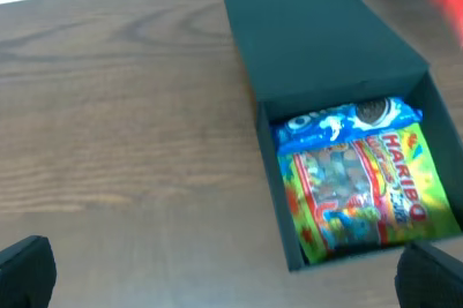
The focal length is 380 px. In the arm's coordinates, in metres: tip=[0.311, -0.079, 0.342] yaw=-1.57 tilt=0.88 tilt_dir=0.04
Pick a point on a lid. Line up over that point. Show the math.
Lid: pixel (315, 43)
Where the gripper would land: (233, 284)
Error right in the image: about 0.111 m
Error up in the image: about 0.295 m
Image right, in the arm's axes = (cos(yaw), sin(yaw)) = (cos(-1.57), sin(-1.57)) = (0.001, -1.000)
Image up, in the arm's axes = (-sin(yaw), cos(yaw)) = (1.000, 0.001)
Move = error right * image right + error up * image up = 0.111 * (0.001, -1.000) + 0.295 * (1.000, 0.001) = (0.295, -0.111) m
New position = tip + move = (0.311, -0.079) + (0.295, -0.111) = (0.606, -0.190) m
Distance to move = sqrt(0.295^2 + (-0.111)^2) = 0.315 m
Already lined up (within 0.02 m)? 0.315 >= 0.02, so no
